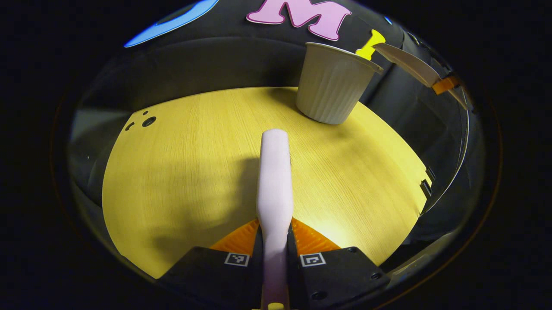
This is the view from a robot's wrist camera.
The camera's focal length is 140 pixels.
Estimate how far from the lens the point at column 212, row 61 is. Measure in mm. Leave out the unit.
239
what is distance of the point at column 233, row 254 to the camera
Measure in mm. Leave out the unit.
62
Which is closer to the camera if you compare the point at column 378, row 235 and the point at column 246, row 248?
point at column 246, row 248
